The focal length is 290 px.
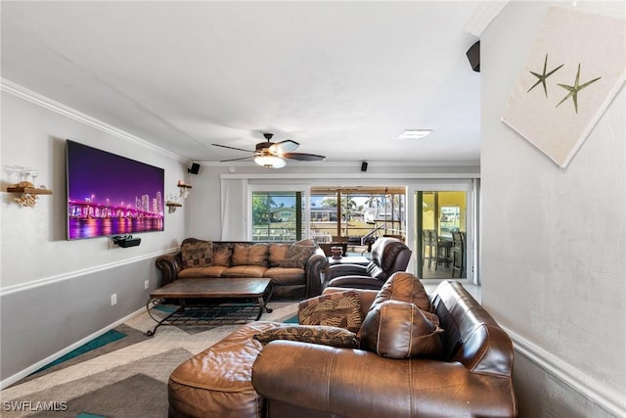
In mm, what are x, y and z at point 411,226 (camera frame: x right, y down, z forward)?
(1972, 353, 5742)

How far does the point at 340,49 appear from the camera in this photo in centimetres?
179

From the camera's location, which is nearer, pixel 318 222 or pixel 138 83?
pixel 138 83

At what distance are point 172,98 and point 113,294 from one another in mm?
2505

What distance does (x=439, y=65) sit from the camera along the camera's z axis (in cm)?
198

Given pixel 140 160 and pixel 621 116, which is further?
pixel 140 160

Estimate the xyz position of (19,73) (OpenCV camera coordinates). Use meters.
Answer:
(-2.20, -1.01, 2.14)

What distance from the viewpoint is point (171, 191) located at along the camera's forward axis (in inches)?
193

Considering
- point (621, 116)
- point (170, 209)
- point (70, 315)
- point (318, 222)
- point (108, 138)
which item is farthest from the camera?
point (318, 222)

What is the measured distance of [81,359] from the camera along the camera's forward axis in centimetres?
266

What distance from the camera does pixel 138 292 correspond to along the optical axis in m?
3.95

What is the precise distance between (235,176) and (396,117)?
3.49 meters

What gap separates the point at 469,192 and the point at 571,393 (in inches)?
210

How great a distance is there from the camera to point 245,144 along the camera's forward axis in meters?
4.25

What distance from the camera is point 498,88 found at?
137cm

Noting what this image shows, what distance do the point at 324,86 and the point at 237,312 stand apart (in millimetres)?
3049

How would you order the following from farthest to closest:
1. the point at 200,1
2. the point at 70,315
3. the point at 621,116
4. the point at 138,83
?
the point at 70,315
the point at 138,83
the point at 200,1
the point at 621,116

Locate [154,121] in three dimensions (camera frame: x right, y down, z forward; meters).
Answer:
(-1.80, -0.98, 3.24)

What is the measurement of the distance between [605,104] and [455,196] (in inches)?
212

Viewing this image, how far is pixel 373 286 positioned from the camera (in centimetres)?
347

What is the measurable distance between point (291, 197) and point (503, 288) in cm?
469

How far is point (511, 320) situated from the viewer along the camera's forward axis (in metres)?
1.32

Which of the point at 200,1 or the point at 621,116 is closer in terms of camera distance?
the point at 621,116
